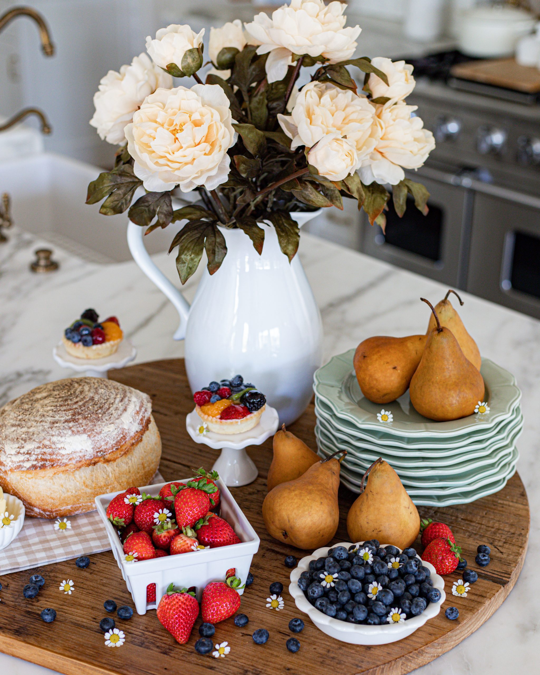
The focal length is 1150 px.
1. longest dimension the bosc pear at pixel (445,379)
Roughly 5.1 inches.
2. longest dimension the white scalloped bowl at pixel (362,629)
Roughly 5.5 inches.
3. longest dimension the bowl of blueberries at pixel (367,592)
Roughly 5.9 inches.
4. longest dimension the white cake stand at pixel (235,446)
Roughly 3.6 inches.
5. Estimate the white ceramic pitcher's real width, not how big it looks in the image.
Roughly 9.5 inches.
